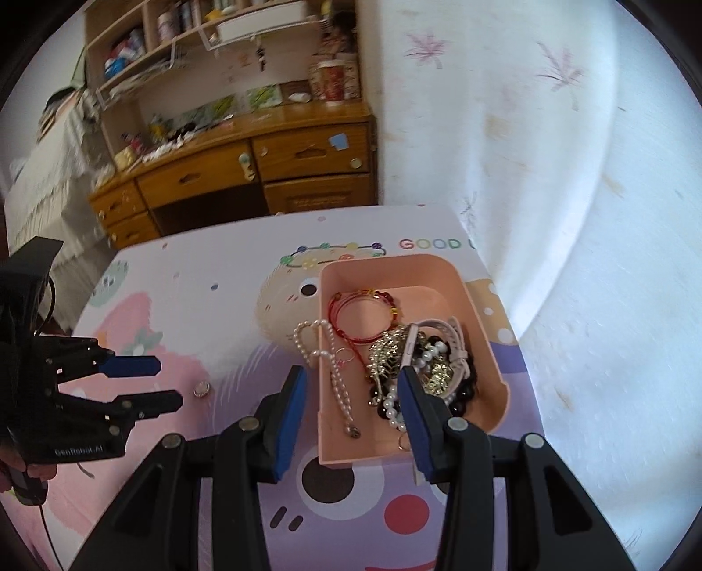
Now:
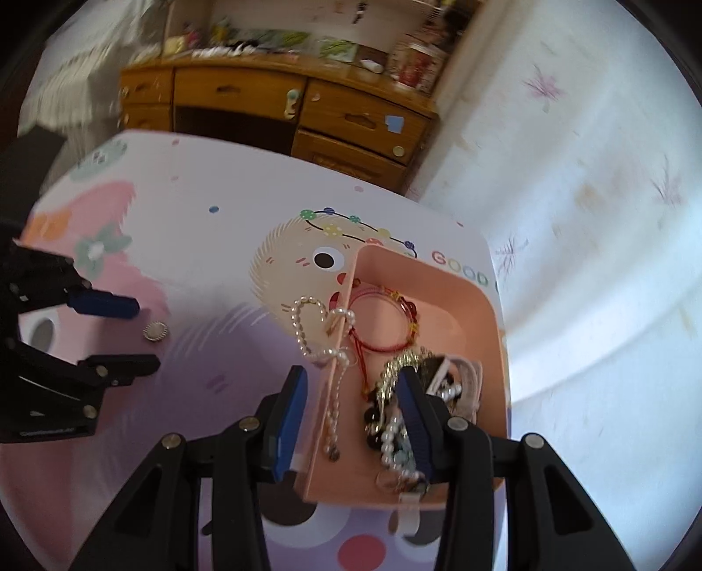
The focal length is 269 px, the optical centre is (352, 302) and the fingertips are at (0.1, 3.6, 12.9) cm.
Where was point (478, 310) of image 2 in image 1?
[445, 274]
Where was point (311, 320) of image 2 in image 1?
[310, 339]
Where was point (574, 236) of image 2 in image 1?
[500, 167]
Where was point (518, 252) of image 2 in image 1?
[473, 204]
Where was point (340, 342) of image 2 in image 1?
[328, 345]
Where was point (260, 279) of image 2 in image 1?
[265, 324]
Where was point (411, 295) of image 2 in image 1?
[386, 286]
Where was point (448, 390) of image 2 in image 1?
[431, 350]
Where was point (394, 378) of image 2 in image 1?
[381, 357]
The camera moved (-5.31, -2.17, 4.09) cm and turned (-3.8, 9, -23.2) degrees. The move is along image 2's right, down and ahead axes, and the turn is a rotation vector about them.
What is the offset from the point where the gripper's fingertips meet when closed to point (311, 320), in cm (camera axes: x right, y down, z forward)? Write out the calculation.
In image 1: (310, 339)
Lens distortion: small
With the camera's turn undone = (310, 339) rotated by (3.8, -9, 23.2) degrees = (259, 294)
Disparity in x = 259 - 311 = -52 px
Pixels from centre = 259 - 352 = -93 px
Depth = (focal length × move right - pixels from centre × move ahead) / disparity = (269 × (-5.31) - (-93) × 4.09) / (-52) = (-1428.39 - (-380.37)) / (-52) = -1048.02 / (-52) = 20.2 cm
Right of the camera = (x - centre x) × depth / focal length = (311 - 352) × 20.2 / 269 = -3.1 cm
Down from the camera = (y - centre y) × depth / focal length = (320 - 302) × 20.2 / 269 = 1.4 cm
Offset = (right, down, depth) - fingertips = (-3.1, 1.4, 20.2) - (0.1, 3.6, 12.9) = (-3.2, -2.2, 7.3) cm
Between the fingers? no
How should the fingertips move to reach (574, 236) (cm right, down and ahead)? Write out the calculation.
In image 1: (500, 167)
Lens distortion: too large to triangulate
Estimated depth ≈ 17.9 cm
Right of the camera ≈ 20.4 cm
Down from the camera ≈ -6.1 cm
Offset = (right, down, depth) - fingertips = (20.4, -6.1, 17.9) - (0.1, 3.6, 12.9) = (20.3, -9.7, 5.0) cm
Between the fingers? no
